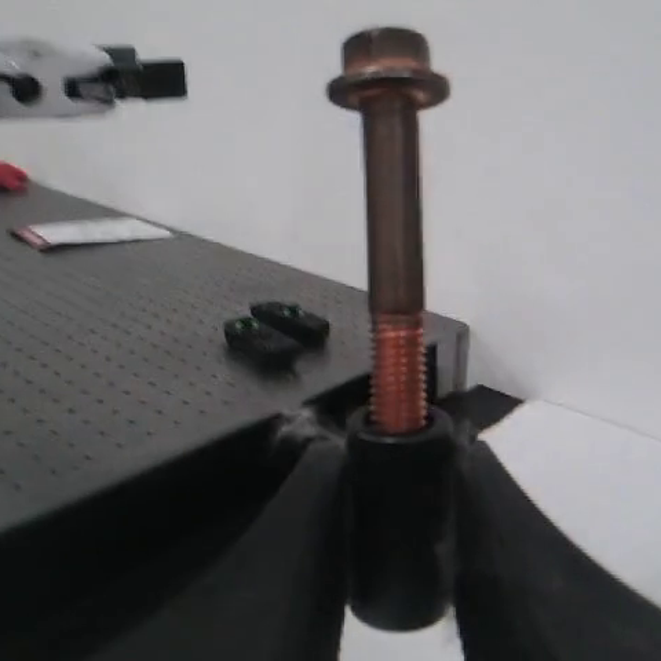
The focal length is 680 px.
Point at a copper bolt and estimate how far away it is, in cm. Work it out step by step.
Position in the image: (387, 81)
Edges: (388, 28), (388, 433)
Apparent span = 433 - 28 = 405 px
Physical span ≈ 6.1 cm
Distance from the camera = focal length * physical span / apparent span = 680 * 6.1 / 405 = 10.2 cm
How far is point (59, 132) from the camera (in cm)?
120.9
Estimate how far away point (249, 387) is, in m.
0.58
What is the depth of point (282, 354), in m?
0.61
